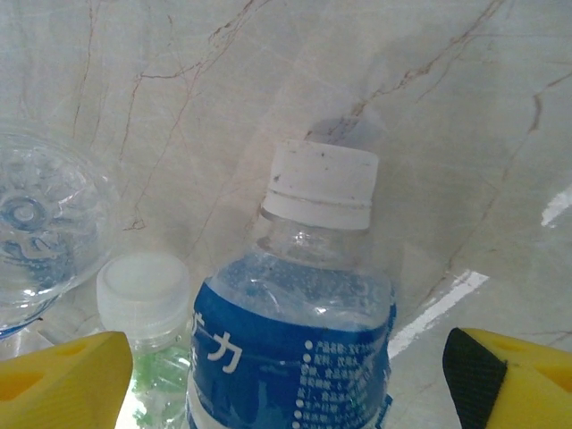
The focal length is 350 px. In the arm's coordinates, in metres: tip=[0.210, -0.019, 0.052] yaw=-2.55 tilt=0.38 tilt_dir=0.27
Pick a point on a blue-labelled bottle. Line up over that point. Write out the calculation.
Blue-labelled bottle: pixel (295, 353)
Where the gripper would land: (287, 348)
Error right in the picture ≈ 0.006 m
Error up in the picture ≈ 0.008 m
Picture right, in the arm's axes = (cos(yaw), sin(yaw)) = (cos(-2.55), sin(-2.55)) = (-0.830, -0.558)
Picture up, in the arm's axes = (-sin(yaw), cos(yaw)) = (0.558, -0.830)
Move = error right × picture right + error up × picture up = 0.006 × (-0.830, -0.558) + 0.008 × (0.558, -0.830) = (-0.001, -0.010) m
Target = tip + move = (0.210, -0.019) + (-0.001, -0.010) = (0.209, -0.029) m
Length of the move = √((-0.001)² + (-0.010)²) = 0.010 m
Lined up before moving (within 0.02 m)? 0.010 < 0.02, so yes
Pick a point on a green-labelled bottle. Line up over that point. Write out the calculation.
Green-labelled bottle: pixel (144, 290)
Where the gripper would land: (287, 348)
Error right in the picture ≈ -0.056 m
Error up in the picture ≈ 0.001 m
Picture right, in the arm's axes = (cos(yaw), sin(yaw)) = (cos(-2.55), sin(-2.55)) = (-0.830, -0.558)
Picture up, in the arm's axes = (-sin(yaw), cos(yaw)) = (0.558, -0.830)
Move = error right × picture right + error up × picture up = -0.056 × (-0.830, -0.558) + 0.001 × (0.558, -0.830) = (0.047, 0.030) m
Target = tip + move = (0.210, -0.019) + (0.047, 0.030) = (0.257, 0.011) m
Length of the move = √(0.047² + 0.030²) = 0.056 m
Lined up before moving (within 0.02 m)? 0.056 ≥ 0.02, so no
